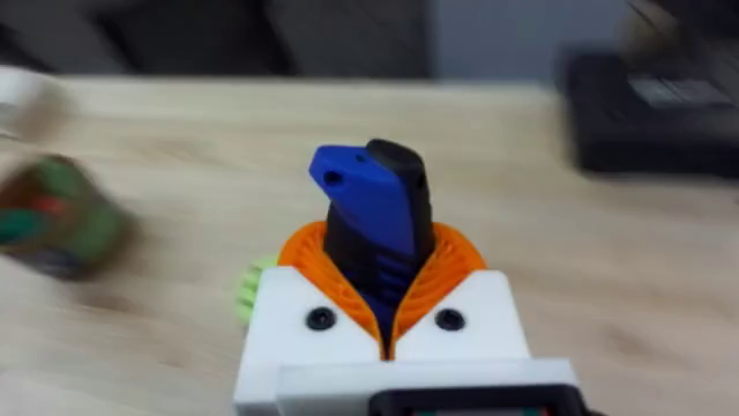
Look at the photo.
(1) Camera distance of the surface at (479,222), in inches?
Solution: 20.5in
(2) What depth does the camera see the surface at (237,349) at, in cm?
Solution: 46.6cm
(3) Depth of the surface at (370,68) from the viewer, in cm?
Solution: 214.1cm
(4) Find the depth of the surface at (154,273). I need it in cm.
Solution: 54.0cm
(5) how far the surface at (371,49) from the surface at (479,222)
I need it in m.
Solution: 1.908m
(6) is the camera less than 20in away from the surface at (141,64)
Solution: No
